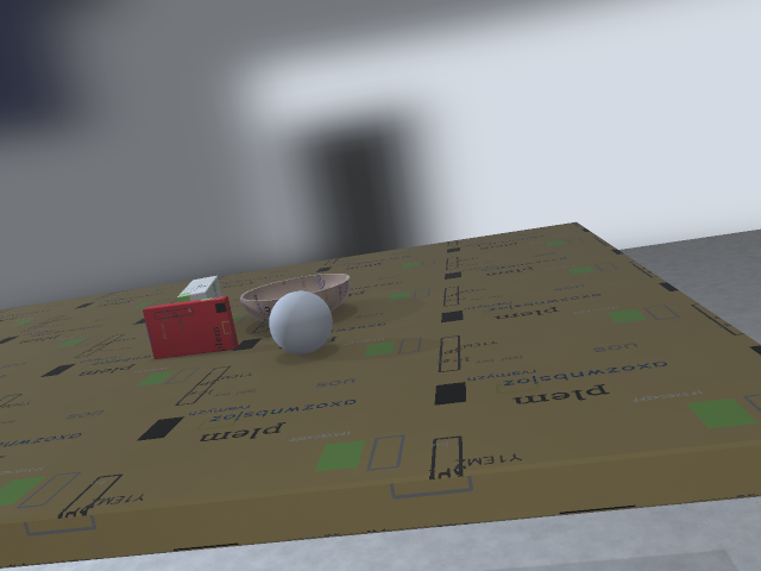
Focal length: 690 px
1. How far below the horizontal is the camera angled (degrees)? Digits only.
11
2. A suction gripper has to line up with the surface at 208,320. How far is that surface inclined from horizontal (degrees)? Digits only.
90
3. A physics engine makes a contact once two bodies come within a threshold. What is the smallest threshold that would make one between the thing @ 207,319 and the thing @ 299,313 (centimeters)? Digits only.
6.7
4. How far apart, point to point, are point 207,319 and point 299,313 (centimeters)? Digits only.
13.2
